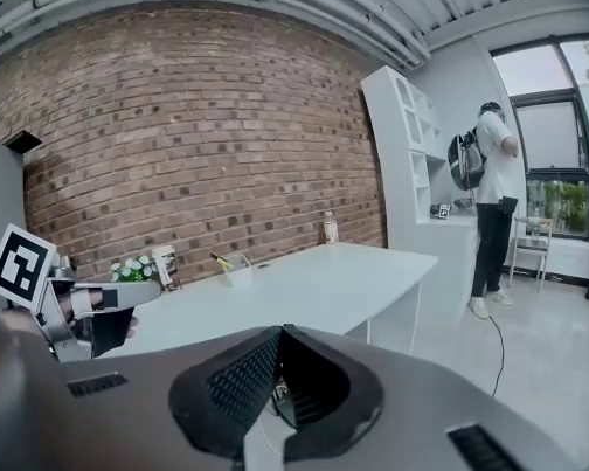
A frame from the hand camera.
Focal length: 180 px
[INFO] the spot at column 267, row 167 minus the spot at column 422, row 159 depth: -26.2cm
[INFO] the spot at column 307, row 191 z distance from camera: 98.7cm
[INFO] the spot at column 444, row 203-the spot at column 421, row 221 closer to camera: The spot at column 421, row 221
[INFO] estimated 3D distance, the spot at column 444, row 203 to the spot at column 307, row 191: 164.6cm
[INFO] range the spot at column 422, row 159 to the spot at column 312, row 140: 85.9cm
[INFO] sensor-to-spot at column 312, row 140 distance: 98.5cm
